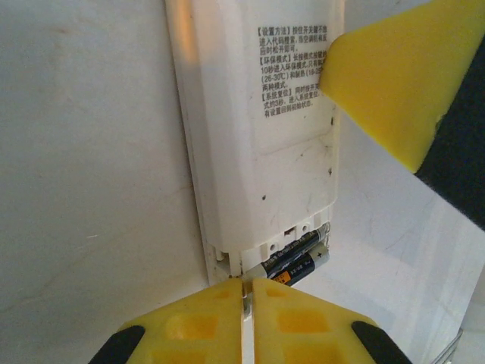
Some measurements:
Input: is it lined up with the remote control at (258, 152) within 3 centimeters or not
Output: No
